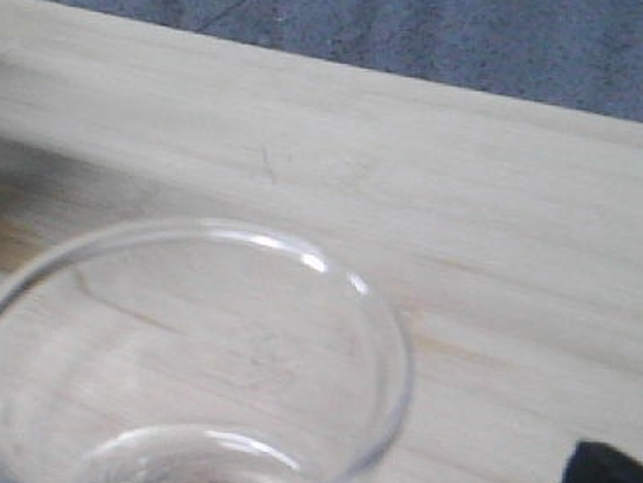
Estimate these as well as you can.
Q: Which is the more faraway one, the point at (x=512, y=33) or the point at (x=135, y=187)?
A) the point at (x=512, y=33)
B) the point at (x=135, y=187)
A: A) the point at (x=512, y=33)
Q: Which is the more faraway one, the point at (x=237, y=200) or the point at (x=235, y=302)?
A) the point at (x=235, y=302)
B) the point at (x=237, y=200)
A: B) the point at (x=237, y=200)
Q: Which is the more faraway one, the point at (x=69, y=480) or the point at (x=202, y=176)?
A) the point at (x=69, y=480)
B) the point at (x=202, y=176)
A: B) the point at (x=202, y=176)
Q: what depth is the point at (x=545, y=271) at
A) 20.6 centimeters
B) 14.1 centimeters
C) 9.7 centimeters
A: A) 20.6 centimeters
